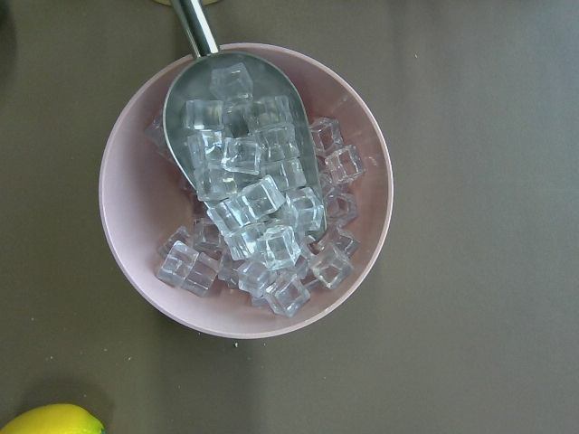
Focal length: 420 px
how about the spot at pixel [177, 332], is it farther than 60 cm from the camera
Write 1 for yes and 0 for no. 0
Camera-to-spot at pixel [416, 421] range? approx. 36.9 cm
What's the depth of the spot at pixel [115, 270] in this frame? approx. 38.2 cm
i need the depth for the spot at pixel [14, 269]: approx. 38.5 cm
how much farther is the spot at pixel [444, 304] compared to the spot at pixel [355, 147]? approx. 5.1 cm
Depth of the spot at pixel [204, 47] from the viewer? approx. 26.3 cm
